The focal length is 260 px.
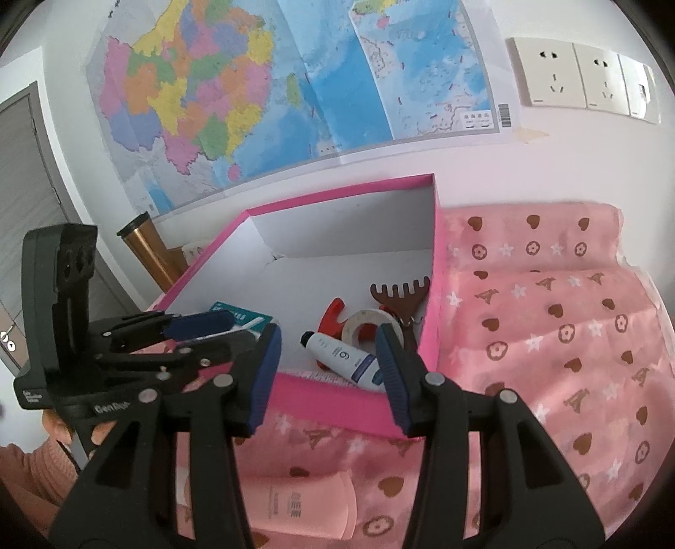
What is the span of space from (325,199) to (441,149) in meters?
0.161

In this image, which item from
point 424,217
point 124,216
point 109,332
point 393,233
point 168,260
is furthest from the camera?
point 124,216

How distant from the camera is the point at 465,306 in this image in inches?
9.69

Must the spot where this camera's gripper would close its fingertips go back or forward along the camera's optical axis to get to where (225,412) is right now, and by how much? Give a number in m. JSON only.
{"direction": "back", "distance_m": 0.063}

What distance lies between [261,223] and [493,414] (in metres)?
0.396

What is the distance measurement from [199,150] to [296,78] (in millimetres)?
242

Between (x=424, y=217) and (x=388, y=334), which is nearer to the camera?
(x=388, y=334)

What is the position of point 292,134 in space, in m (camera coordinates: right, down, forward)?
(-0.049, -0.182, 0.328)

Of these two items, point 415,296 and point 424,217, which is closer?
point 415,296

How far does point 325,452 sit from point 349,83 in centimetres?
38.2

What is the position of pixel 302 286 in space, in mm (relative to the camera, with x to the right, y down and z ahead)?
(-35, 30, 362)

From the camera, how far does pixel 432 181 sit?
0.256m

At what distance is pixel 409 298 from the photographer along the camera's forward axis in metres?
0.262

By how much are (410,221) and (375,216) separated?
45 millimetres

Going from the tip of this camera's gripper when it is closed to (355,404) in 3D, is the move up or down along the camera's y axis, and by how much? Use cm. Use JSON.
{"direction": "down", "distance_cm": 3.8}

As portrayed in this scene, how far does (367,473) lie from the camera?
0.488ft

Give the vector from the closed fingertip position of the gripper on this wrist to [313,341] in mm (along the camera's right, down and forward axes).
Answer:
(-14, 34, 106)

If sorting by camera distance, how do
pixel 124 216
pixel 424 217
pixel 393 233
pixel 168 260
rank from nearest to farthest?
1. pixel 424 217
2. pixel 393 233
3. pixel 168 260
4. pixel 124 216

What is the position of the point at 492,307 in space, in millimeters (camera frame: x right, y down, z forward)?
(172, 43, 229)

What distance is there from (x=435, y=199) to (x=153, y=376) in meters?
0.242

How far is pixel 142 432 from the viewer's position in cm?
4.6

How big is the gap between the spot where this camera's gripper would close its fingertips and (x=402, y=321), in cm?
14.0

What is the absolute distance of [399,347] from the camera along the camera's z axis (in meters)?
0.096

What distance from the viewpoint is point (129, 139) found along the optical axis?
1.531 ft

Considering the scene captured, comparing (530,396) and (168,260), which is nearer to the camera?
(530,396)

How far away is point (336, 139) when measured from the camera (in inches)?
12.23

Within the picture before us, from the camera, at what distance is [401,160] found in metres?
0.296
